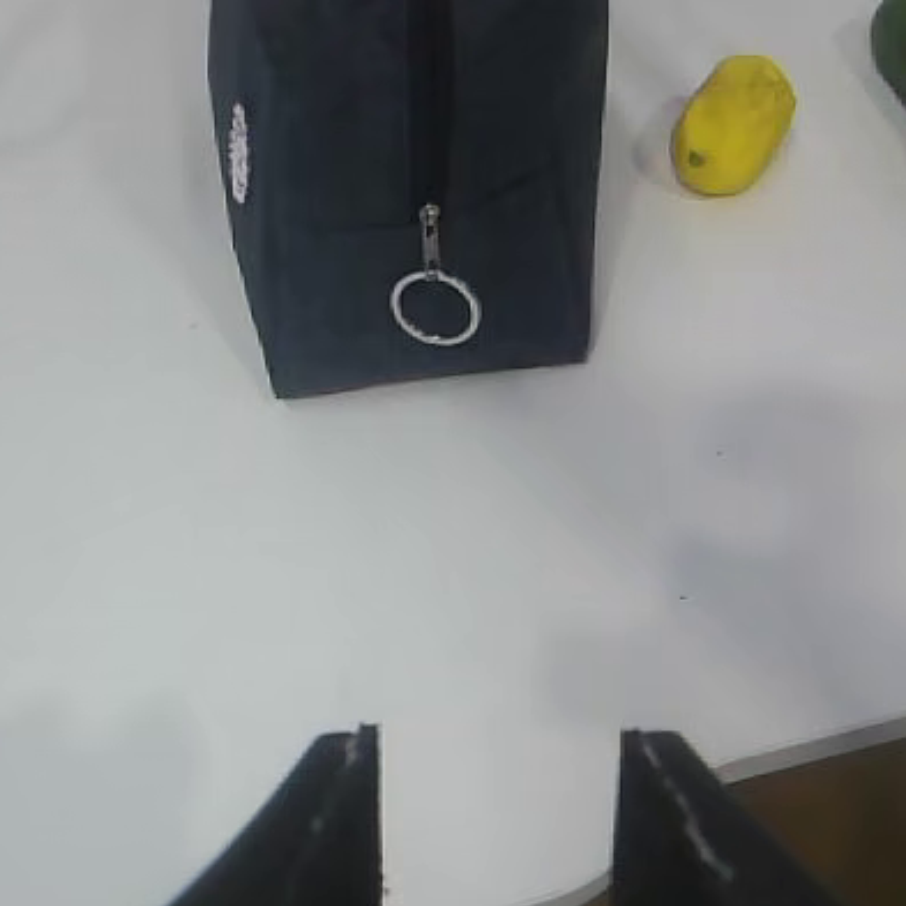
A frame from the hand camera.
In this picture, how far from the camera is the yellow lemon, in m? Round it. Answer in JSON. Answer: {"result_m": 0.47}
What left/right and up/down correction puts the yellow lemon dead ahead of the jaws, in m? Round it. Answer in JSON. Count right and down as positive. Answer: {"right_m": 0.10, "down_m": -0.06}
